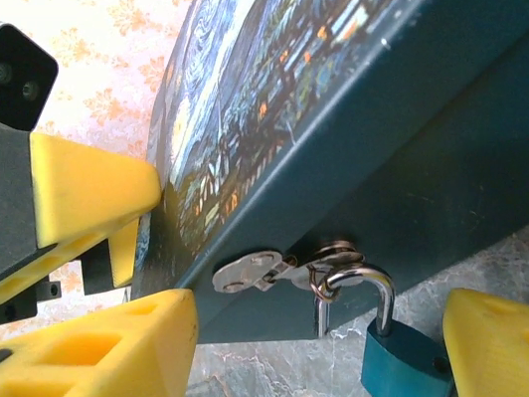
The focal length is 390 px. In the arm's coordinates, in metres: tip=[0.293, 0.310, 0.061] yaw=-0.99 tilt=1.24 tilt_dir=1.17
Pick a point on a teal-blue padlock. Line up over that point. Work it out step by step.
Teal-blue padlock: at (405, 371)
Where the gripper would land: (323, 307)
Offset right in the image ~ -0.001 m
Offset up in the image ~ -0.015 m
Image right, in the arm's axes = (cos(yaw), sin(yaw)) = (cos(-0.99), sin(-0.99)) = (0.549, -0.836)
Image up, in the arm's axes = (-sin(yaw), cos(yaw)) = (0.836, 0.549)
Move = offset right * image right + offset up * image up = -0.001 * (0.549, -0.836) + (-0.015) * (0.836, 0.549) = (-0.013, -0.007) m
Goal = tip + move = (0.293, 0.310) + (-0.013, -0.007) = (0.280, 0.303) m
Distance to move = sqrt((-0.013)**2 + (-0.007)**2) = 0.015 m
Lined up before moving (within 0.02 m)? 0.015 < 0.02, so yes
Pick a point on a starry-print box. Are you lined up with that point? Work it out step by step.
Starry-print box: at (325, 35)
Where the gripper would land: (323, 307)
Offset right in the image ~ 0.048 m
Offset up in the image ~ 0.032 m
Image right, in the arm's axes = (cos(yaw), sin(yaw)) = (cos(-0.99), sin(-0.99)) = (0.549, -0.836)
Image up, in the arm's axes = (-sin(yaw), cos(yaw)) = (0.836, 0.549)
Move = offset right * image right + offset up * image up = 0.048 * (0.549, -0.836) + 0.032 * (0.836, 0.549) = (0.053, -0.023) m
Goal = tip + move = (0.293, 0.310) + (0.053, -0.023) = (0.346, 0.287) m
Distance to move = sqrt(0.053**2 + (-0.023)**2) = 0.058 m
Lined up (within 0.02 m)? 0.058 >= 0.02, so no
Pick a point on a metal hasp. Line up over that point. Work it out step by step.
Metal hasp: at (259, 273)
Where the gripper would land: (323, 307)
Offset right in the image ~ 0.002 m
Offset up in the image ~ 0.006 m
Image right, in the arm's axes = (cos(yaw), sin(yaw)) = (cos(-0.99), sin(-0.99)) = (0.549, -0.836)
Image up, in the arm's axes = (-sin(yaw), cos(yaw)) = (0.836, 0.549)
Move = offset right * image right + offset up * image up = 0.002 * (0.549, -0.836) + 0.006 * (0.836, 0.549) = (0.006, 0.002) m
Goal = tip + move = (0.293, 0.310) + (0.006, 0.002) = (0.299, 0.312) m
Distance to move = sqrt(0.006**2 + 0.002**2) = 0.006 m
Lined up before moving (within 0.02 m)? 0.006 < 0.02, so yes
